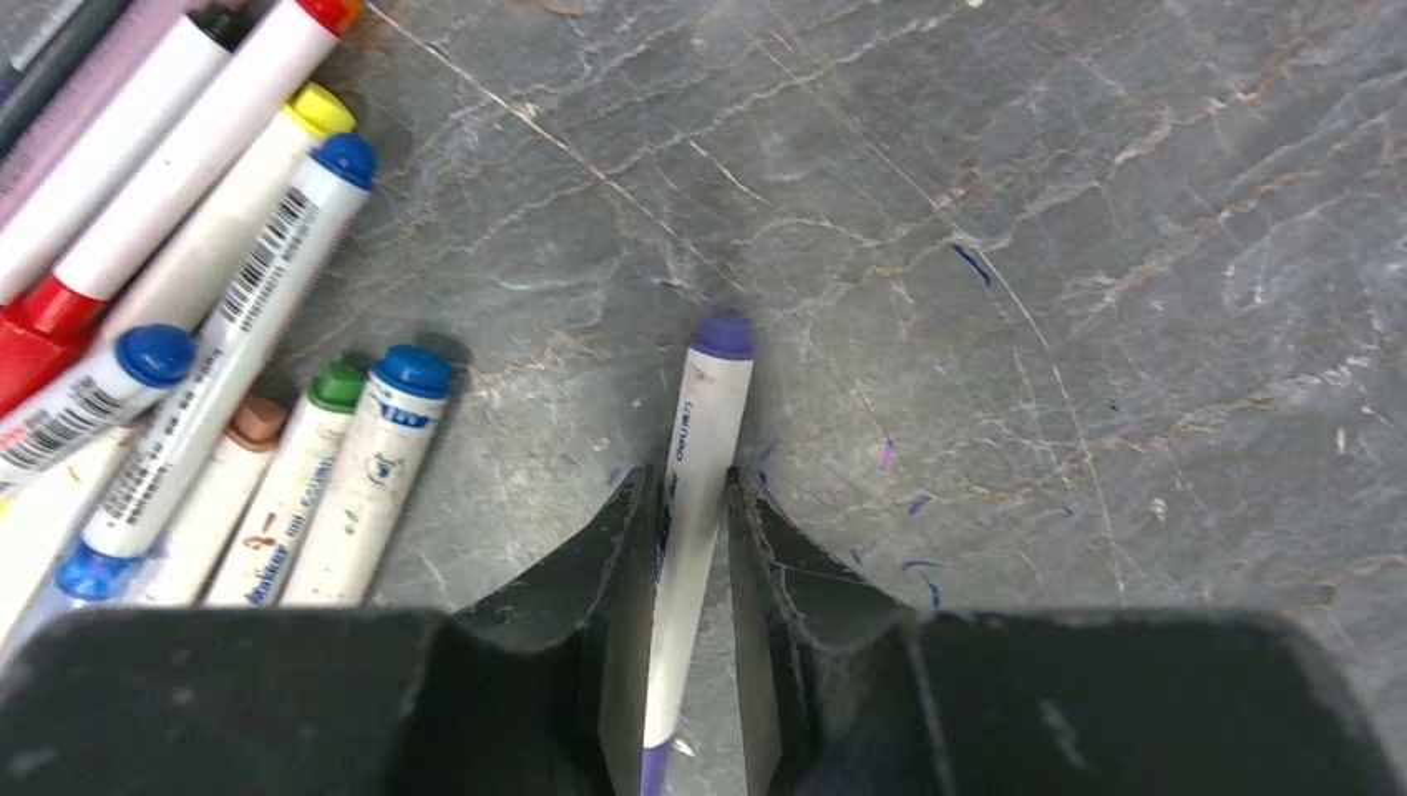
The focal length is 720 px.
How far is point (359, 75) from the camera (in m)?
0.140
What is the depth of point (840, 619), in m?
0.073
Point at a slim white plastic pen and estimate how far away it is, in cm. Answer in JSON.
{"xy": [306, 228], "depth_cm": 12.8}
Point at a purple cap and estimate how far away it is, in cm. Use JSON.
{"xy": [725, 332], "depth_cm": 14.3}
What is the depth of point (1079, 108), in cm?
13.9
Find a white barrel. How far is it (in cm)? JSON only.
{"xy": [407, 385], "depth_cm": 13.7}
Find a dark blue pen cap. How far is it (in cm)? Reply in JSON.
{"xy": [153, 347], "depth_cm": 12.0}
